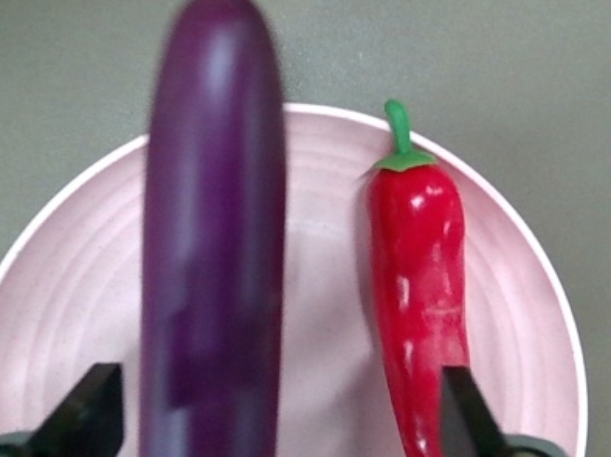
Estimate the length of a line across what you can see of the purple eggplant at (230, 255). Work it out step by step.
Actual size ~ 3.9 cm
Edge pixels: (143, 252), (282, 257)
Apparent size = sqrt((282 - 143)**2 + (257 - 252)**2) = 139 px
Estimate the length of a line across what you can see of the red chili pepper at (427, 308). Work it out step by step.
Actual size ~ 2.8 cm
Edge pixels: (375, 311), (462, 306)
Apparent size = sqrt((462 - 375)**2 + (311 - 306)**2) = 87 px
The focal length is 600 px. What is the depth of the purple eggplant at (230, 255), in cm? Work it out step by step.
Distance from the camera = focal length * actual size / apparent size = 600 * 3.9 / 139 = 16.8 cm
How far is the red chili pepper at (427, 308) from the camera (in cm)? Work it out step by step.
Distance from the camera = focal length * actual size / apparent size = 600 * 2.8 / 87 = 19.3 cm
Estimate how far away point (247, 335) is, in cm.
16.4
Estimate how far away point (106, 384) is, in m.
0.14
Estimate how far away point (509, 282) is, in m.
0.21
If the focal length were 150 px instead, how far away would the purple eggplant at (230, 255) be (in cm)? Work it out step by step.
Distance from the camera = focal length * actual size / apparent size = 150 * 3.9 / 139 = 4.2 cm
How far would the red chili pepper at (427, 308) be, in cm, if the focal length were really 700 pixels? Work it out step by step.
Distance from the camera = focal length * actual size / apparent size = 700 * 2.8 / 87 = 22.5 cm
